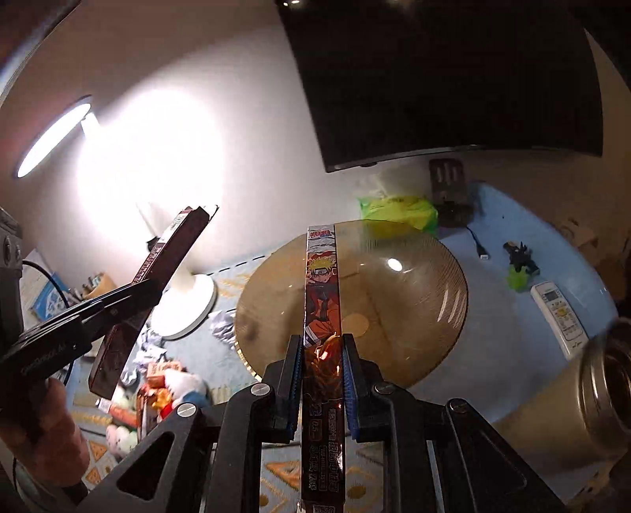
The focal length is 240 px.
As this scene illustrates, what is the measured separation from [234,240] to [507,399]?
0.534 m

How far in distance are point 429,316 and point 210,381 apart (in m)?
0.303

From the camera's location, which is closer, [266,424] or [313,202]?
[266,424]

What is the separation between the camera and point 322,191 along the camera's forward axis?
45.1cm

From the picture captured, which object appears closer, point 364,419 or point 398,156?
point 364,419

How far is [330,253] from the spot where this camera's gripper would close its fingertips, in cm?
5.5

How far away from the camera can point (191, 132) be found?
327 mm

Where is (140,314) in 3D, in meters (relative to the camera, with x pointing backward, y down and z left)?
(-0.132, 0.024, 0.120)

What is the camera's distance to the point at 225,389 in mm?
288

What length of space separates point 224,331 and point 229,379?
0.068 metres

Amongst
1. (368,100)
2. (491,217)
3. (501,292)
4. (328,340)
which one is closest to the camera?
(328,340)

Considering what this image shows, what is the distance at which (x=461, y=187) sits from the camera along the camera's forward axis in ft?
1.279

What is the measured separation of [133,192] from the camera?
1.186 ft

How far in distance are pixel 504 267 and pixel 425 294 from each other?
188 mm

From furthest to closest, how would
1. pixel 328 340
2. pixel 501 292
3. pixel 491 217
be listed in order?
pixel 491 217 > pixel 501 292 > pixel 328 340

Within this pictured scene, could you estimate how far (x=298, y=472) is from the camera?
19.4 centimetres

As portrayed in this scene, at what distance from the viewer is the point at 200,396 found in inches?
10.01

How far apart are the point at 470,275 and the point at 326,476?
13.97 inches

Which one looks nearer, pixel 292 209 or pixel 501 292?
pixel 501 292

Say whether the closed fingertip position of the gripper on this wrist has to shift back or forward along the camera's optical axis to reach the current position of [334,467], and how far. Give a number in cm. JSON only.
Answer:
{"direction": "back", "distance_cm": 5.3}

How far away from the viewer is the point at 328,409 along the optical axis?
9.3 cm

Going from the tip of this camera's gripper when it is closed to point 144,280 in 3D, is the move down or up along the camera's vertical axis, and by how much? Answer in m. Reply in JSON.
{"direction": "up", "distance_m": 0.035}

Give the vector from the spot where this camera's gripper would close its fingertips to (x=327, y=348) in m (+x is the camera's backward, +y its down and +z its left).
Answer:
(0.018, -0.004, -0.003)

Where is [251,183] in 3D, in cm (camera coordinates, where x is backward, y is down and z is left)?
(-41.7, -17.7, 12.4)

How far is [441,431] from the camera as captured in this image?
60 millimetres

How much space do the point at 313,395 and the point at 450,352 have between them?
0.226 meters

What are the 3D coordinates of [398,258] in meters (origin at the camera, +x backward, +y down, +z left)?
(-0.323, -0.028, -0.110)
